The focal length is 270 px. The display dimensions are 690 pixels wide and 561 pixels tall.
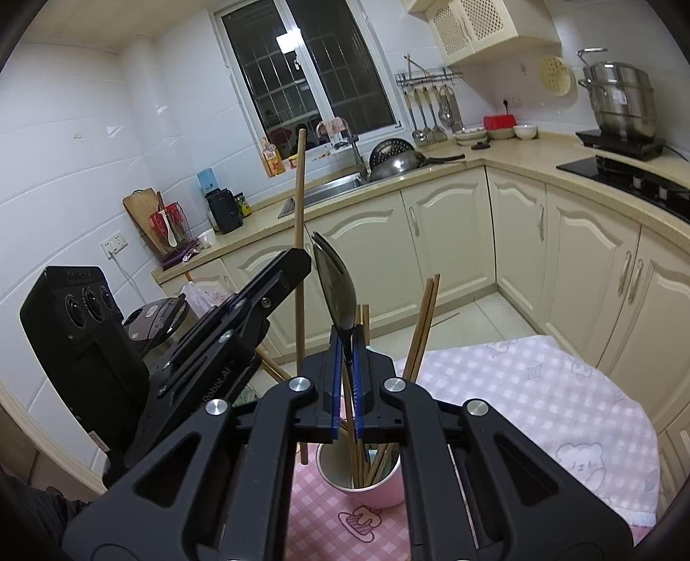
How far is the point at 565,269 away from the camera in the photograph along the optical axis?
28.23 inches

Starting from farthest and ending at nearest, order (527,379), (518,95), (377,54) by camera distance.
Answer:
1. (377,54)
2. (518,95)
3. (527,379)

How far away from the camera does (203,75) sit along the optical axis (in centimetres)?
117.3

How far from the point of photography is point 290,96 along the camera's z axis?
1420mm

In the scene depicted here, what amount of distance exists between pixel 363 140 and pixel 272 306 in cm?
163.4

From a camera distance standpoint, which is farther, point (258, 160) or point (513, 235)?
point (258, 160)

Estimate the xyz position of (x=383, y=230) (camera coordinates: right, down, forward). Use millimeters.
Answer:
(158, -154, 1159)

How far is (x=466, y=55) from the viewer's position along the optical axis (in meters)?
1.027

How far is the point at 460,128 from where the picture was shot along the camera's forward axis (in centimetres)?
147.1

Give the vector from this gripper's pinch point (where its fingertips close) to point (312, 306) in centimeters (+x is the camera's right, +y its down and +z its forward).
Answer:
(-17.4, 16.8, 119.0)

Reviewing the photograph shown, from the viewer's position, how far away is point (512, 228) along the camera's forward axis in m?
1.018

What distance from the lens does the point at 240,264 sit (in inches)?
46.09

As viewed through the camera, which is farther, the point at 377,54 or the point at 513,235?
the point at 377,54

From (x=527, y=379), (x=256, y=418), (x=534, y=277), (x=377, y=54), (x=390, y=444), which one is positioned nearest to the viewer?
(x=256, y=418)

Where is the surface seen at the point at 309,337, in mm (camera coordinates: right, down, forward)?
(-206, 391, 1416)

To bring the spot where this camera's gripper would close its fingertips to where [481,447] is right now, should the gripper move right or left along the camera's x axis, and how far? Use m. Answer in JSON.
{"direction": "right", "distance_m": 0.033}

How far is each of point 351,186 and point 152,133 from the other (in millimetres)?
1283

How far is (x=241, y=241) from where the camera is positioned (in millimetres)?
1127

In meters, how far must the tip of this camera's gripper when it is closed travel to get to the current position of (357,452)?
0.172

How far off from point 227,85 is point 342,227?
3.915 feet

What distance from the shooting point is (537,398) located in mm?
247

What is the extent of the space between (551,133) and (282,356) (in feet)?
6.670

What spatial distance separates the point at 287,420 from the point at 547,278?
1.133m

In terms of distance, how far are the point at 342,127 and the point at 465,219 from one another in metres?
0.798

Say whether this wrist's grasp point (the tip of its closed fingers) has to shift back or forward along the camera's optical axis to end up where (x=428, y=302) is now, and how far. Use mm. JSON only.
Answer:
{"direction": "forward", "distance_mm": 56}

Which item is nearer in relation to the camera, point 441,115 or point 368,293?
point 368,293

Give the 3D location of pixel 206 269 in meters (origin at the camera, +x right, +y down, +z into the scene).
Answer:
(-0.678, 0.016, 1.160)
